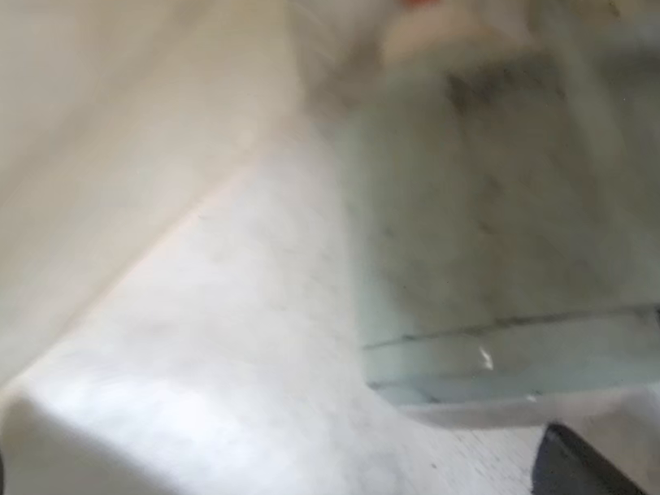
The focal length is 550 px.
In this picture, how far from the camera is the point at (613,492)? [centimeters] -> 8.9 centimeters.
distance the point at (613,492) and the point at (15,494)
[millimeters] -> 140 millimeters.
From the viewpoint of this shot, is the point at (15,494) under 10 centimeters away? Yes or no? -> No.
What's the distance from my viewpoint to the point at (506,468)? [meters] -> 0.162 meters.
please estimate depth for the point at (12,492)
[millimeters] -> 147 millimeters.
